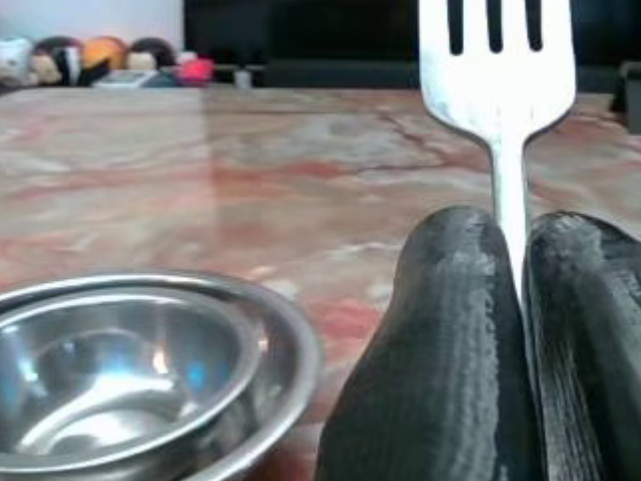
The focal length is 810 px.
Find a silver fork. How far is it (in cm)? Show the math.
Position in the image: (512, 94)
Edge pixels: (420, 73), (573, 61)
Span in the image = √((573 − 420)² + (73 − 61)²) = 153 px
Actual span ≈ 2.2 cm
Distance from the camera = focal length × actual span / span in the image = 810 × 2.2 / 153 = 11.6 cm
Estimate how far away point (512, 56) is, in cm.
11.8
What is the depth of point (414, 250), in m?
0.094
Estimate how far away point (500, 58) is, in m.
0.119
